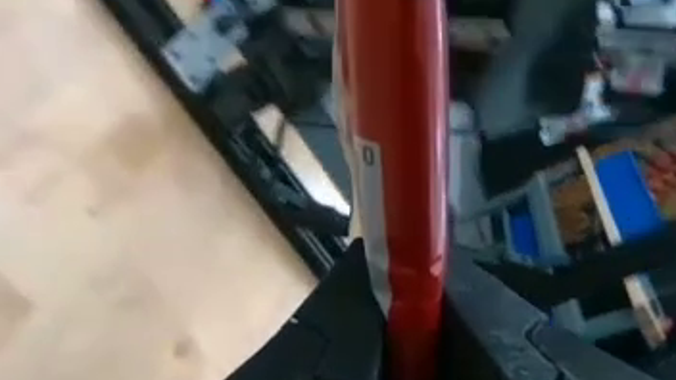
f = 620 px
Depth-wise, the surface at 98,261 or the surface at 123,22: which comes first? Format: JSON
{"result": "surface at 98,261"}
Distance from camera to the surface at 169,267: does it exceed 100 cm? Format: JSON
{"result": false}
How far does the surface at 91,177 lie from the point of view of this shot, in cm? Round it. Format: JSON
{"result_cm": 49}
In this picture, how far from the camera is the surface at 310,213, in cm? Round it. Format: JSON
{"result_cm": 69}
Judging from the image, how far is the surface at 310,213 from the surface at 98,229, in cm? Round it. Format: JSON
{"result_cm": 27}
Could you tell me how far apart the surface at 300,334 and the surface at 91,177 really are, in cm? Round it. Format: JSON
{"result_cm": 46}
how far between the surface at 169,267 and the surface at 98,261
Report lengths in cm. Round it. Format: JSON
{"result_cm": 7}
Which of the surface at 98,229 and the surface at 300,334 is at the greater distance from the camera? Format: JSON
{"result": "surface at 98,229"}
